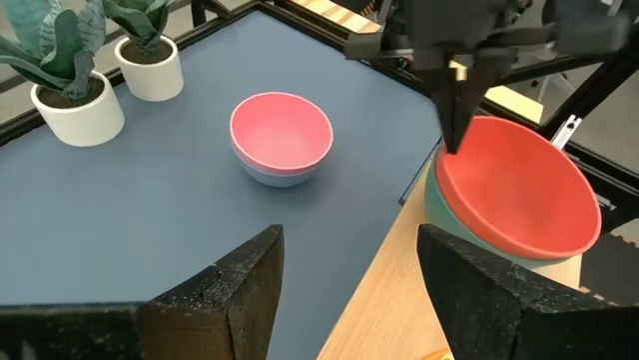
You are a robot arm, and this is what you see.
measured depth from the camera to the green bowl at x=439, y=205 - 301 millimetres
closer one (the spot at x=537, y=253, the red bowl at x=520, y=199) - The spot at x=537, y=253
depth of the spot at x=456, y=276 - 81 millimetres
